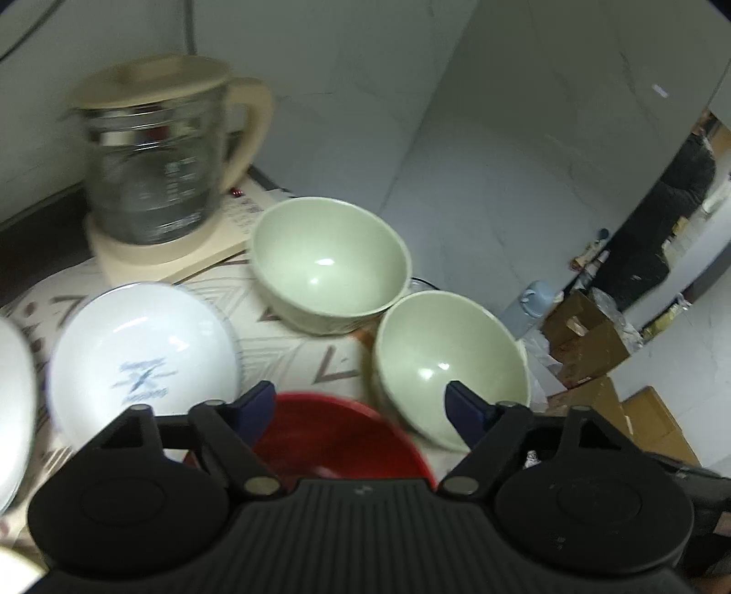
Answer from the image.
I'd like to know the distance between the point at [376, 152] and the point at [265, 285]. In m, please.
~0.662 metres
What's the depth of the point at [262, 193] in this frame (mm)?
Estimated at 406 millimetres.
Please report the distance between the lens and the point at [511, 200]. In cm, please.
The depth is 79.1 centimetres.
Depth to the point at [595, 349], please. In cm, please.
Roughly 91.4 centimetres from the viewpoint.
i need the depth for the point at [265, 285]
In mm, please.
267 millimetres.
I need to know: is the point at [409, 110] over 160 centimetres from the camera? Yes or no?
no
